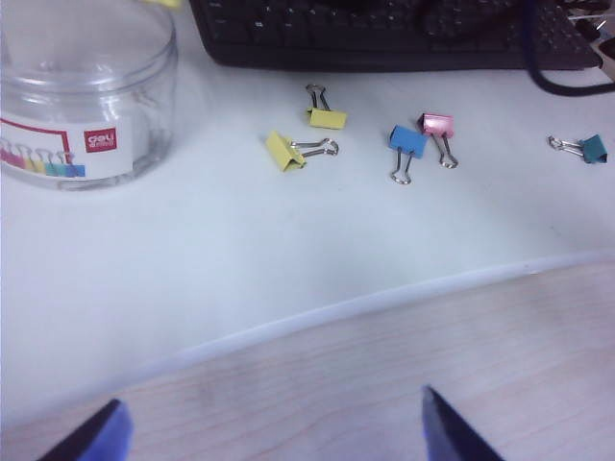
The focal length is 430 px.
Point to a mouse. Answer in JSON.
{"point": null}

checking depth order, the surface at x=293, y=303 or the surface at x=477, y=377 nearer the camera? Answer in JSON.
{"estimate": "surface at x=293, y=303"}

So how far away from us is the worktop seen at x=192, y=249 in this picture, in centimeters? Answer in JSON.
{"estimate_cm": 22.2}

